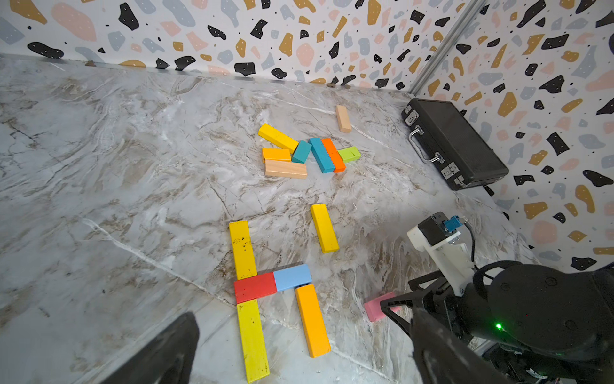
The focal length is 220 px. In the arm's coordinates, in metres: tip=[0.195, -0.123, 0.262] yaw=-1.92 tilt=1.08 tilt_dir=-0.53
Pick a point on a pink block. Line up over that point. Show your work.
Pink block: at (373, 308)
Going straight down, the gripper lands at: (247, 341)
Gap right in the picture ~ 0.198 m
Gap up in the picture ~ 0.044 m
Picture right, in the arm's axes = (cos(yaw), sin(yaw)) = (cos(-1.92), sin(-1.92)) = (-0.342, -0.940)
Picture up, in the arm's axes = (-sin(yaw), cos(yaw)) = (0.940, -0.342)
Move = gap right * picture right + gap up * picture up = 0.198 * (-0.342, -0.940) + 0.044 * (0.940, -0.342) = (-0.026, -0.201) m
New position = tip + move = (0.195, -0.123) + (-0.026, -0.201) = (0.169, -0.324) m
Length of the move = sqrt((-0.026)**2 + (-0.201)**2) = 0.203 m
Lined up already (within 0.02 m)? 0.203 >= 0.02, so no
